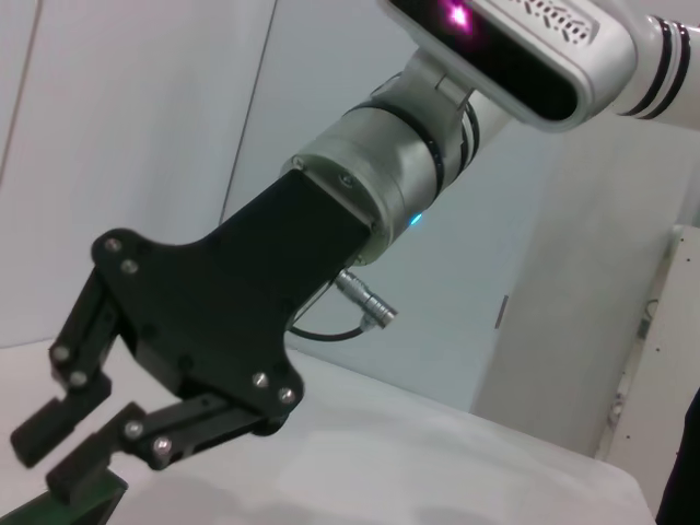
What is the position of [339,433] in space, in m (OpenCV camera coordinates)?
(-0.003, 0.156, 0.619)

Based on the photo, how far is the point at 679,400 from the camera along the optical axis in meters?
1.67

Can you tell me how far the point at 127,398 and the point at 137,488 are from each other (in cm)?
14.4

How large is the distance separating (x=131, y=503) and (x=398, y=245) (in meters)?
0.48

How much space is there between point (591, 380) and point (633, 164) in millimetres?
569

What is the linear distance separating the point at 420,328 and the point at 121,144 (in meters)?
0.40

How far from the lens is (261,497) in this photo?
18.19 inches

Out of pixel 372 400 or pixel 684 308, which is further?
pixel 684 308

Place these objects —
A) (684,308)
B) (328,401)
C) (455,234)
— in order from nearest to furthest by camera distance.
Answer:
(328,401) → (455,234) → (684,308)

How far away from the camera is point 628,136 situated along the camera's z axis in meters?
1.66

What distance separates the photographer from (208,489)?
0.45 metres

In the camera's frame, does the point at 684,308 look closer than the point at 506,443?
No

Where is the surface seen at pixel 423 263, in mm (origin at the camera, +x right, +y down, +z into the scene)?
(99, -3, 814)

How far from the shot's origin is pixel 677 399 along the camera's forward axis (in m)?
1.68

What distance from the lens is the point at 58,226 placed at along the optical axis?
599 mm

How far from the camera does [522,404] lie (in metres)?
1.78

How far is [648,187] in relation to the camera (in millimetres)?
1690

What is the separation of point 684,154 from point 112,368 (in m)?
1.54

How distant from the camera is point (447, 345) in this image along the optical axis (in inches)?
32.05

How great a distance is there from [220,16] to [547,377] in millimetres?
1356

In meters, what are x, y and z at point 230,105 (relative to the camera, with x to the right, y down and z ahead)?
(-0.138, -0.197, 0.821)

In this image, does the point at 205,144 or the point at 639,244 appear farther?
the point at 639,244

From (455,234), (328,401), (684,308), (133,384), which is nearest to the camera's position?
(133,384)
